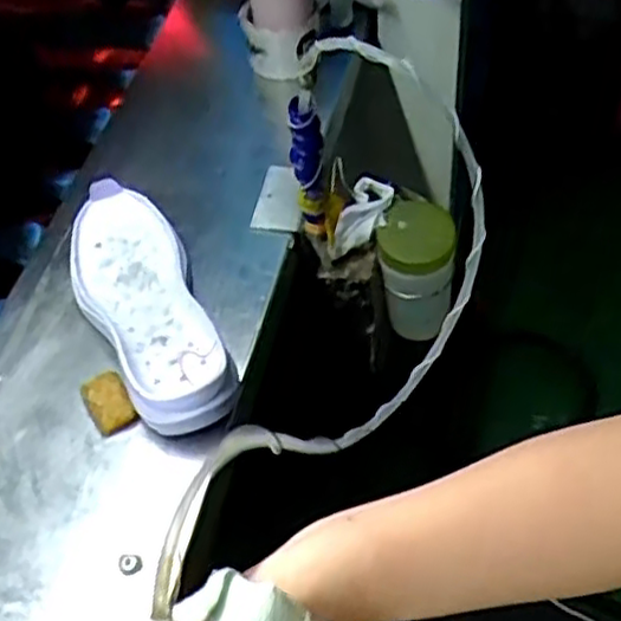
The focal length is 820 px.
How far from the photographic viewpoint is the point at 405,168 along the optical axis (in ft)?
4.05

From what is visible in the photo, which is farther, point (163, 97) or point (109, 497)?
point (163, 97)

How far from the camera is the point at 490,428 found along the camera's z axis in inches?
64.58

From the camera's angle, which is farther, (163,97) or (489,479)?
(163,97)

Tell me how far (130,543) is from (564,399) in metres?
1.21

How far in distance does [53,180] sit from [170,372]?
0.36 m

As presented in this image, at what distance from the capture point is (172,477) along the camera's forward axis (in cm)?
61.5

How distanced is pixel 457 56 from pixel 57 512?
2.559 ft

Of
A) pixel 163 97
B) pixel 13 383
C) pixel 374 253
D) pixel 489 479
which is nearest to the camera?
pixel 489 479

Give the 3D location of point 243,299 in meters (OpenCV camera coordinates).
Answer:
(-0.059, -0.009, 0.721)

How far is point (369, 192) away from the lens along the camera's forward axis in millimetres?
816

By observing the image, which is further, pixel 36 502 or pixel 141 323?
pixel 141 323

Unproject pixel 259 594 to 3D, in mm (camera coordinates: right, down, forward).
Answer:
(-20, 110, 312)

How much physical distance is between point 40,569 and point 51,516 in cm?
4.1

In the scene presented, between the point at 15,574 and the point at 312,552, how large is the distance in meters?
0.33

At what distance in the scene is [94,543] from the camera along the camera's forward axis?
581 millimetres

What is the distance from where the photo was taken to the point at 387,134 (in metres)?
1.13

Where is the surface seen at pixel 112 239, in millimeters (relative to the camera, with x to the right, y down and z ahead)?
(-176, -63, 744)

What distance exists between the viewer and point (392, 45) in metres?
1.12

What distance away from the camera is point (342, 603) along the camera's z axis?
33.2 cm

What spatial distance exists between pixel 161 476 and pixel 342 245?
1.012ft

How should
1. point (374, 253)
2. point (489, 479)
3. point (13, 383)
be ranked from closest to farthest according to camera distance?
point (489, 479) < point (13, 383) < point (374, 253)

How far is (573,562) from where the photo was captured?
0.36 meters
